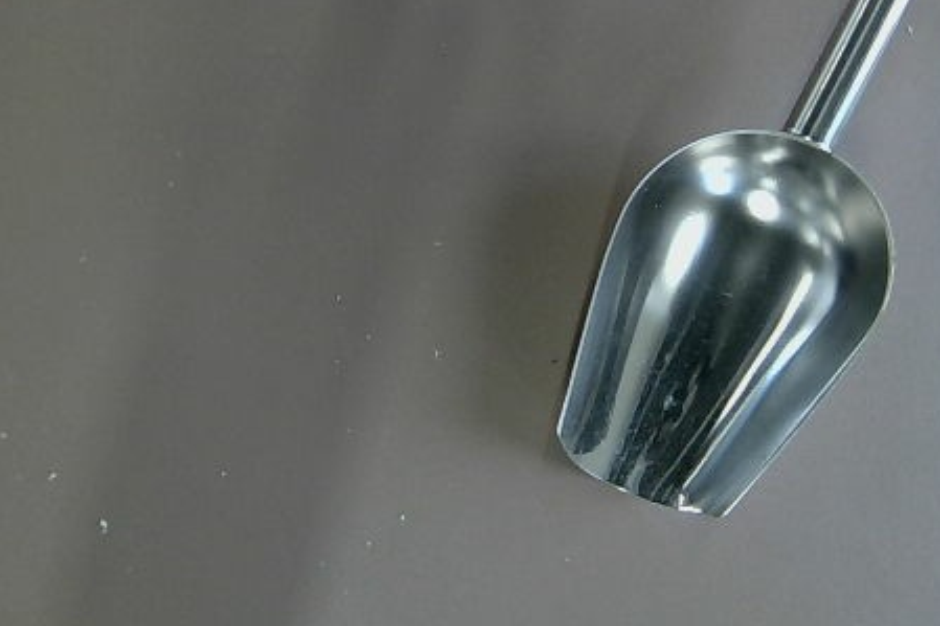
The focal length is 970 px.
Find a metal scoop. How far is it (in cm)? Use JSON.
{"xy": [742, 283], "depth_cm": 35.9}
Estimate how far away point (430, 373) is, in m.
0.374
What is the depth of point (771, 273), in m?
0.357
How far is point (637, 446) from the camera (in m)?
0.366
